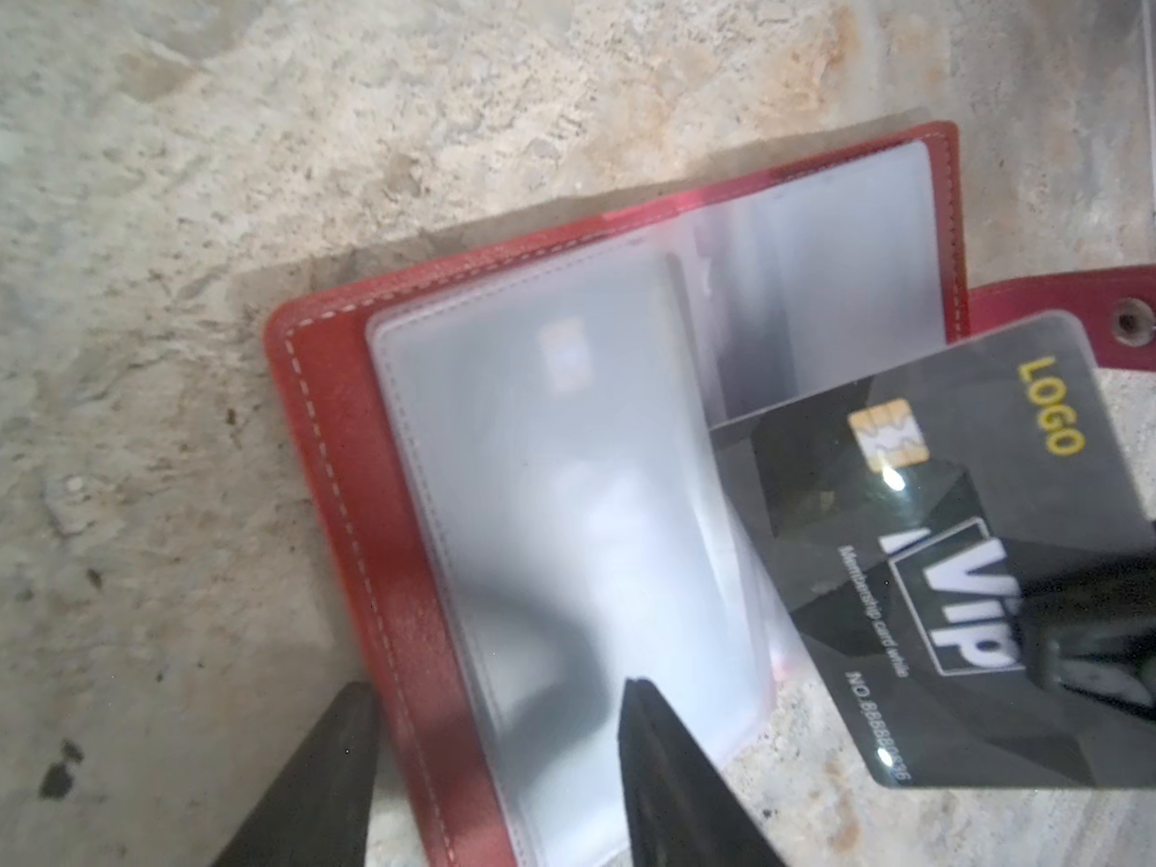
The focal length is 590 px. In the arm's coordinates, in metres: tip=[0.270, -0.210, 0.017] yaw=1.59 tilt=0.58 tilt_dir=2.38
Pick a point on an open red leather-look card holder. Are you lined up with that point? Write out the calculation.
Open red leather-look card holder: pixel (341, 452)
Spot straight below the gripper: (467, 676)
Error right in the image ≈ -0.020 m
Error up in the image ≈ 0.039 m
Image right, in the arm's axes = (cos(yaw), sin(yaw)) = (cos(1.59), sin(1.59)) = (-0.019, 1.000)
Image up, in the arm's axes = (-sin(yaw), cos(yaw)) = (-1.000, -0.019)
Move = error right * image right + error up * image up = -0.020 * (-0.019, 1.000) + 0.039 * (-1.000, -0.019) = (-0.039, -0.021) m
Goal = tip + move = (0.270, -0.210) + (-0.039, -0.021) = (0.231, -0.231) m
Distance to move = sqrt((-0.039)^2 + (-0.021)^2) = 0.044 m
Lined up (within 0.02 m)? 0.044 >= 0.02, so no
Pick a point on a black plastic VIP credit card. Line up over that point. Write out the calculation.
Black plastic VIP credit card: pixel (965, 541)
Spot straight below the gripper: (467, 676)
Error right in the image ≈ 0.072 m
Error up in the image ≈ 0.025 m
Image right, in the arm's axes = (cos(yaw), sin(yaw)) = (cos(1.59), sin(1.59)) = (-0.019, 1.000)
Image up, in the arm's axes = (-sin(yaw), cos(yaw)) = (-1.000, -0.019)
Move = error right * image right + error up * image up = 0.072 * (-0.019, 1.000) + 0.025 * (-1.000, -0.019) = (-0.026, 0.072) m
Goal = tip + move = (0.270, -0.210) + (-0.026, 0.072) = (0.244, -0.138) m
Distance to move = sqrt((-0.026)^2 + 0.072^2) = 0.077 m
Lined up before the move (within 0.02 m)? 0.077 >= 0.02, so no
